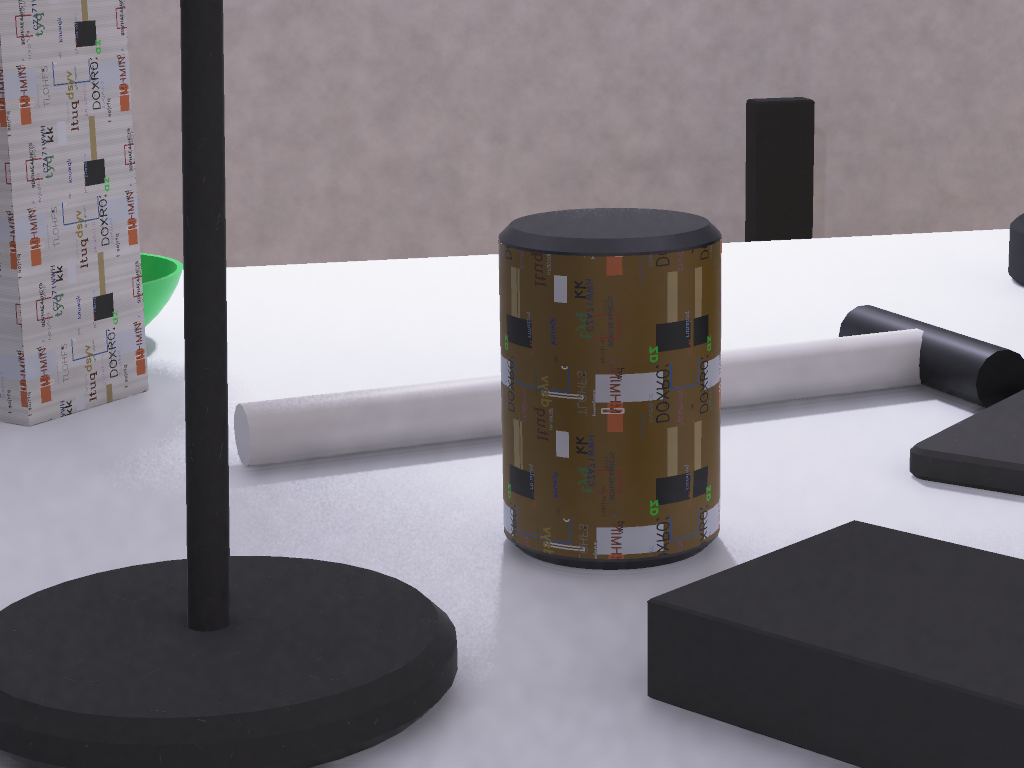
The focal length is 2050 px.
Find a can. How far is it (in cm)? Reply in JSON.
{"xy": [611, 385], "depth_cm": 65.4}
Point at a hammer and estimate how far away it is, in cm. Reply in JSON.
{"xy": [744, 383], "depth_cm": 86.7}
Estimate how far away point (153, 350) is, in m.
1.017
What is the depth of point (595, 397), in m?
0.655
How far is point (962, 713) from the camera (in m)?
0.491
